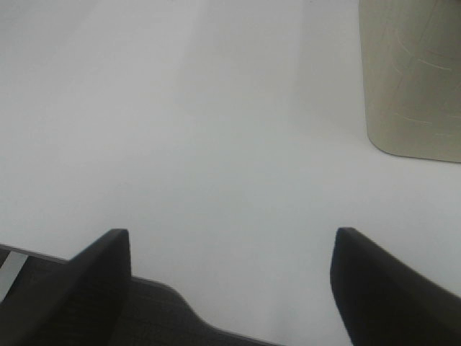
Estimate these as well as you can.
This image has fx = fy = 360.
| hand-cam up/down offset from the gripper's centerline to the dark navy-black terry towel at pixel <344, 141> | Can't see any dark navy-black terry towel |
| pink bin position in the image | Not in this picture |
